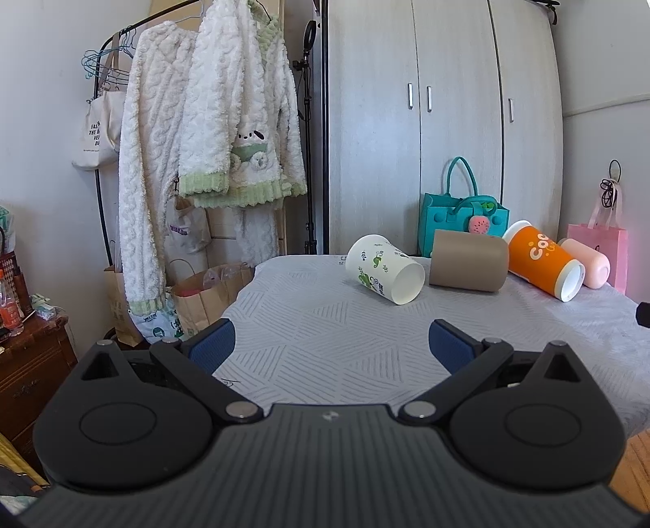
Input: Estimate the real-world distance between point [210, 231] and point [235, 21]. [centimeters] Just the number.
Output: 88.7
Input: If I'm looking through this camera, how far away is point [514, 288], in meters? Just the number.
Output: 0.367
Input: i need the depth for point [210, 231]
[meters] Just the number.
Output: 1.254
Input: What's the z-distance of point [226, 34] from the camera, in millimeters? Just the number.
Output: 567
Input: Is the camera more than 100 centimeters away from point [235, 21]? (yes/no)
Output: No.
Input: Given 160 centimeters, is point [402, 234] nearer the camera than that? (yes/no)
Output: Yes.
